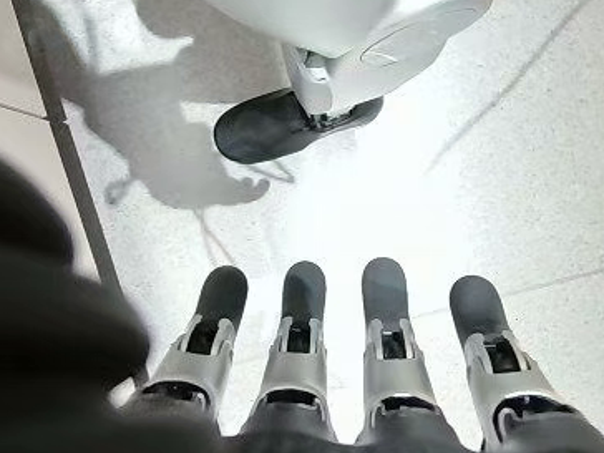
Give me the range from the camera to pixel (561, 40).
About 54.8 centimeters
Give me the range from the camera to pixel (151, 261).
About 54.6 centimeters
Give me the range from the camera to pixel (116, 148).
About 54.2 centimeters
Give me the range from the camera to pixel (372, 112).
About 53.1 centimeters
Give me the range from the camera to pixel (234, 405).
About 55.8 centimeters
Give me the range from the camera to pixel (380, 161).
About 55.5 centimeters
